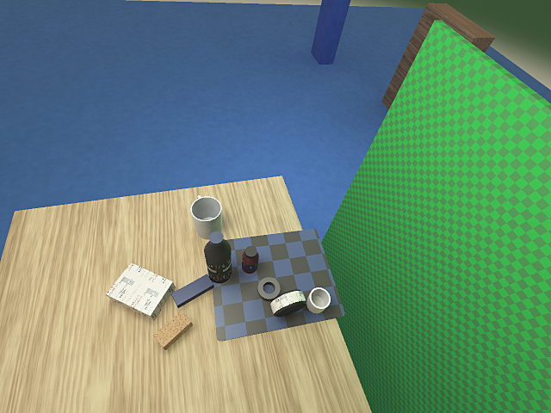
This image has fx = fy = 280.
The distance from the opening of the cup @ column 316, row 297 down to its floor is 4.3cm.
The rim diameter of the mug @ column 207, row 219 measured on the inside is 7.6cm.
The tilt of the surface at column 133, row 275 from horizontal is 0 degrees.
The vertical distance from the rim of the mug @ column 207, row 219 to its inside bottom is 9.7cm.
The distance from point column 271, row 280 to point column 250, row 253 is 10.4cm.
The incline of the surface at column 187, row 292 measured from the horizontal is 1 degree.
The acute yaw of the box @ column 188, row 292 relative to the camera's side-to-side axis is 35 degrees.
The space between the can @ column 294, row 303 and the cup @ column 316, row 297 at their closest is 1.0cm.
